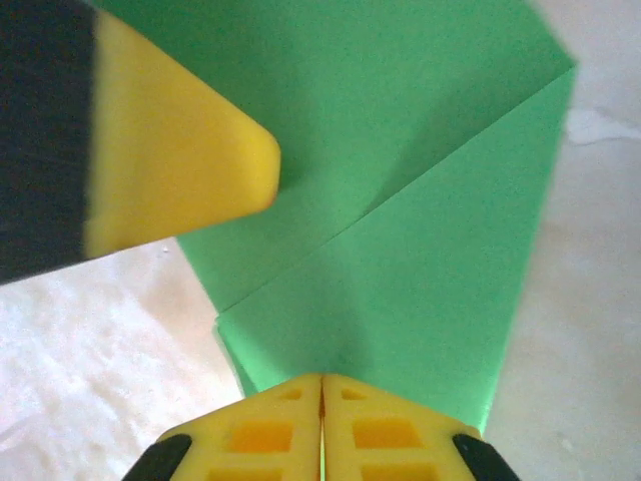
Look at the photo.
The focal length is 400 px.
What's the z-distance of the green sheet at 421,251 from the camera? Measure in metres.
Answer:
In this image, the depth of the green sheet at 421,251 is roughly 0.090 metres.
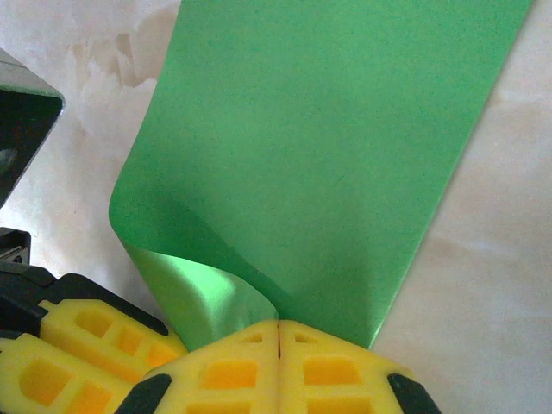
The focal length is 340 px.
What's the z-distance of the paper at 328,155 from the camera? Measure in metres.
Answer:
In this image, the depth of the paper at 328,155 is roughly 0.086 metres.
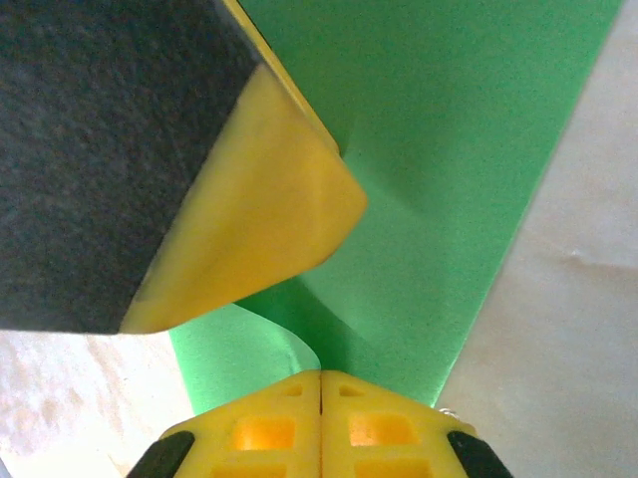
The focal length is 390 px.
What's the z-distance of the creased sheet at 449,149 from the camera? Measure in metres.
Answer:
In this image, the depth of the creased sheet at 449,149 is roughly 0.084 metres.
